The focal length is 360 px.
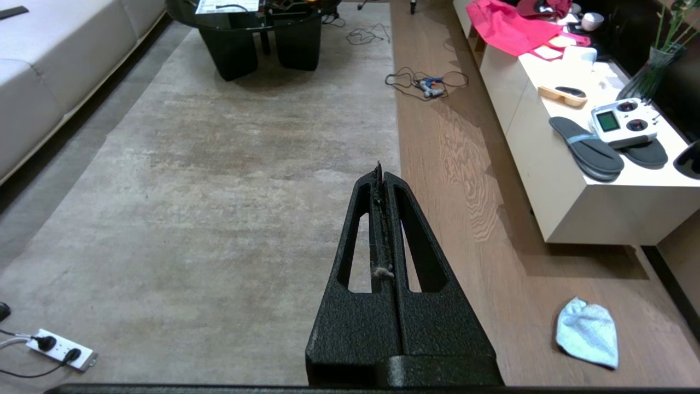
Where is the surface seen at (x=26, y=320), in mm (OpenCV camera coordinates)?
(-1040, 375, 1140)

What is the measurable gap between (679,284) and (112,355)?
1838mm

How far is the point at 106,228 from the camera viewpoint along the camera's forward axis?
1.37 m

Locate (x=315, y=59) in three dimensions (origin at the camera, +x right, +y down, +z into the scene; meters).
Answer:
(-0.201, -0.854, 2.083)

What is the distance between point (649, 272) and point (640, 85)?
0.66 m

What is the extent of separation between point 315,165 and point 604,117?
108.3cm

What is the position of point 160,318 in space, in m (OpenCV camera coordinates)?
(-0.615, 0.371, 1.149)

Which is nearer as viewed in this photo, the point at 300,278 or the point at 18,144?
the point at 300,278

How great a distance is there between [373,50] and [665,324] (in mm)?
2012

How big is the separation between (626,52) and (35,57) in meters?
2.40

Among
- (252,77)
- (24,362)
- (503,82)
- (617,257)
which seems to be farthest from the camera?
(252,77)

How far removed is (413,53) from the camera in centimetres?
226.8

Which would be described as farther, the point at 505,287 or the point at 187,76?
the point at 187,76

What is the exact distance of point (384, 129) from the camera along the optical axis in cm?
177.0

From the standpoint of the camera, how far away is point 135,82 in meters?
2.05

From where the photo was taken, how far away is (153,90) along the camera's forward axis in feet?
6.56

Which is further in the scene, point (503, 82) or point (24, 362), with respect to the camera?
point (503, 82)

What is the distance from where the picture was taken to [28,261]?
1.28 metres

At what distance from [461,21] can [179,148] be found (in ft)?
6.51

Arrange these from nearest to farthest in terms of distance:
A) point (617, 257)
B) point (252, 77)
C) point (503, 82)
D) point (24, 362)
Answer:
point (24, 362) < point (617, 257) < point (503, 82) < point (252, 77)

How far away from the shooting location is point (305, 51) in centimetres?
204.3

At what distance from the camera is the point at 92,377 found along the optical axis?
97.7cm

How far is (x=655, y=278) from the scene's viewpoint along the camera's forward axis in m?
1.25
